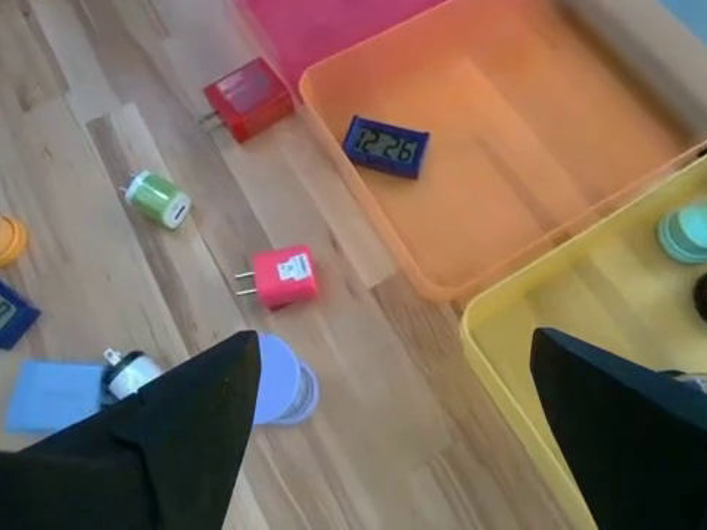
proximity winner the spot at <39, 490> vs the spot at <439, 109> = spot at <39, 490>
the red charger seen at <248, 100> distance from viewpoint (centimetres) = 37.3
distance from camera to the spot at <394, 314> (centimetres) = 33.7
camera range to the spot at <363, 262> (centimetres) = 35.1
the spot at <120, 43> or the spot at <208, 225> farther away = spot at <120, 43>
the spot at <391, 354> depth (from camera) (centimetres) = 32.8
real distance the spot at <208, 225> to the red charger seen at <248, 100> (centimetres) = 10.3
